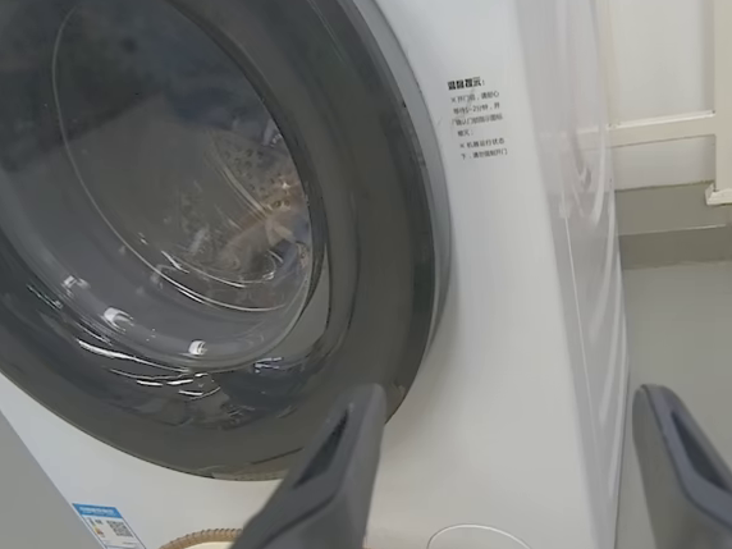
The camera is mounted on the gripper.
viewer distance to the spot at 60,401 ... 58.3 cm
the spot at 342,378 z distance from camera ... 43.4 cm
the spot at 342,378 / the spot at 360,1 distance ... 23.5 cm
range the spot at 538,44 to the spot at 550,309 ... 15.9 cm
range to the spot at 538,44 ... 34.1 cm
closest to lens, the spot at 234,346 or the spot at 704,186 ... the spot at 234,346
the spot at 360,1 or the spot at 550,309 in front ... the spot at 360,1
